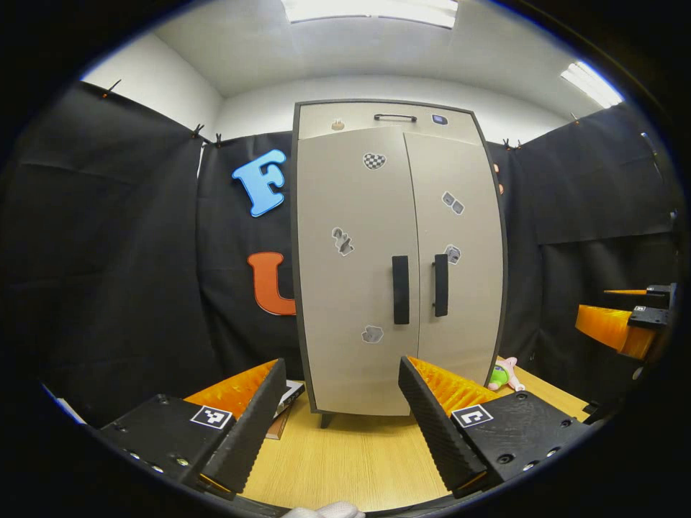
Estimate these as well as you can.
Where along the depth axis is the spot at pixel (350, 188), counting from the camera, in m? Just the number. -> 0.422
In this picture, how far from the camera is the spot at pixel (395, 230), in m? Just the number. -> 0.417
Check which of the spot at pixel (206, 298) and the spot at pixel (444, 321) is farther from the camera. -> spot at pixel (206, 298)
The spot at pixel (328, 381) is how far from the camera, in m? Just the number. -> 0.462
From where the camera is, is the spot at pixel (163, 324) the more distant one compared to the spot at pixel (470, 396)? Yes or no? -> yes
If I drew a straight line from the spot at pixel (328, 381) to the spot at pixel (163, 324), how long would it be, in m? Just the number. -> 0.656
